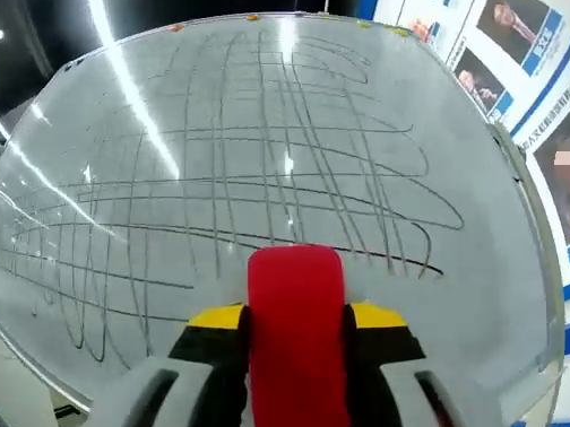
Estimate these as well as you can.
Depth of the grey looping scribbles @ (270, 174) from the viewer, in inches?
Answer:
6.7in
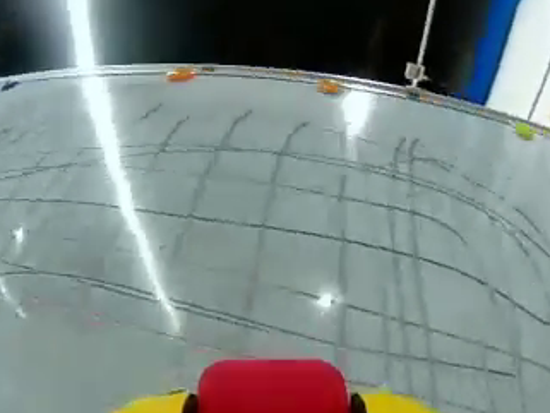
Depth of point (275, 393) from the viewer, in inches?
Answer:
3.9in
